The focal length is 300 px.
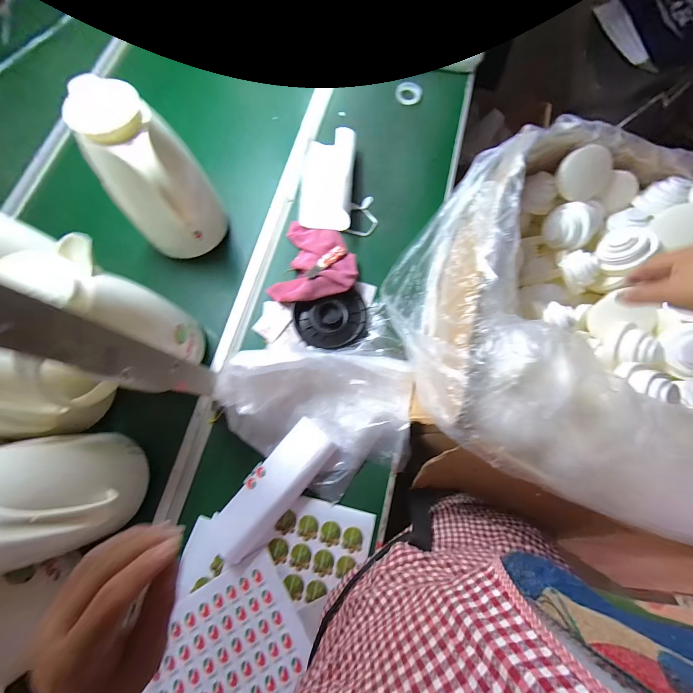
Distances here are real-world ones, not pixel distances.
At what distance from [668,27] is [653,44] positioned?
0.166 ft

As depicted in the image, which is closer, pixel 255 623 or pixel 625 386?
pixel 625 386

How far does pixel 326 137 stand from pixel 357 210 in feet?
0.770

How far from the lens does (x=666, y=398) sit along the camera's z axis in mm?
403

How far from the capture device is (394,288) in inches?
22.99

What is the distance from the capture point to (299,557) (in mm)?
482

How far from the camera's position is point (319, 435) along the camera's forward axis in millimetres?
523

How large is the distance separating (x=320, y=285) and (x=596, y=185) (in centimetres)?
55.8

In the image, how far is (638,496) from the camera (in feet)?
1.084

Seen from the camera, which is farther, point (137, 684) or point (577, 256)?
point (577, 256)

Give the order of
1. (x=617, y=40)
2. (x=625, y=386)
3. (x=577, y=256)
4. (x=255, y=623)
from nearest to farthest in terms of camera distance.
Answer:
(x=625, y=386) → (x=255, y=623) → (x=577, y=256) → (x=617, y=40)

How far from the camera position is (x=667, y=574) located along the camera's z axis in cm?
45.6

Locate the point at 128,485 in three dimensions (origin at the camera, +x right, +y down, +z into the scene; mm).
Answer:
(-340, 217, 465)

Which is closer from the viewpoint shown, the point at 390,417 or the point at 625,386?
the point at 625,386

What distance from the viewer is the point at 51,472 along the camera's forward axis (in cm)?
38.7

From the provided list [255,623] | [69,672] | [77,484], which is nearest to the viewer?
[69,672]

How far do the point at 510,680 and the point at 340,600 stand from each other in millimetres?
272

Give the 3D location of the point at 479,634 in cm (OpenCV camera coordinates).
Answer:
(8.3, 18.0, 18.6)

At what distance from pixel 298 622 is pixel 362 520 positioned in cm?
17.2

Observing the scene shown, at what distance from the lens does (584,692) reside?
14.4cm

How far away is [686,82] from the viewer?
1228 mm

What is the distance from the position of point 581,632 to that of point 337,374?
401 millimetres

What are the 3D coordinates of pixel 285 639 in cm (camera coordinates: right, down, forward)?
(-9.1, 44.1, 45.1)
